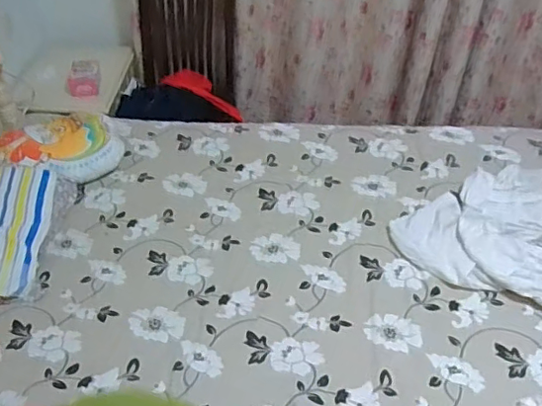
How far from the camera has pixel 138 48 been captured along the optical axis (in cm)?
227.9

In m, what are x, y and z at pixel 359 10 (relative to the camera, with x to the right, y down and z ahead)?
(0.333, -0.737, 2.268)

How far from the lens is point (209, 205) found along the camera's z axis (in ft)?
5.547

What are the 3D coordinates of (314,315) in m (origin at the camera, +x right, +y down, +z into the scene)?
(0.105, 0.290, 1.401)

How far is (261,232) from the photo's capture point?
1614mm

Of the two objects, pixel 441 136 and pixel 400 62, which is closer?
pixel 441 136

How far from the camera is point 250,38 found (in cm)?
229.6

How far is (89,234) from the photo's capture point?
1576 mm

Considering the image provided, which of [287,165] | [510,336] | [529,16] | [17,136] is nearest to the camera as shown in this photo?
[510,336]

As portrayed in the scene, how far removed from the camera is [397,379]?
126.7 centimetres

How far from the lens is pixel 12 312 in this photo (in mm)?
1315

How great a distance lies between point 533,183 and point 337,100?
962 mm

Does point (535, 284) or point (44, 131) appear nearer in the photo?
point (535, 284)

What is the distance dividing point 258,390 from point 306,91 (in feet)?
4.751

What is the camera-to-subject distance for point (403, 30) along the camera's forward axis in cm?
224.0

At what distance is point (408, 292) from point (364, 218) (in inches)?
11.32

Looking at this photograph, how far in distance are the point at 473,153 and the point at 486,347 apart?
2.504 ft

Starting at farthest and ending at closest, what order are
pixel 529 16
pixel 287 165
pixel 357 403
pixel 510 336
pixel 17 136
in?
1. pixel 529 16
2. pixel 287 165
3. pixel 17 136
4. pixel 510 336
5. pixel 357 403

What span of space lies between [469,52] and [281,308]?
4.676ft

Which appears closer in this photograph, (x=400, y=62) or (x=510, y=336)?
(x=510, y=336)

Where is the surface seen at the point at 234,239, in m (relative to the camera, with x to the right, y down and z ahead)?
(-0.109, 0.110, 1.594)

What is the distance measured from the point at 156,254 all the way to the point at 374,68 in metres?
1.275

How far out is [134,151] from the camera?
1.847 m
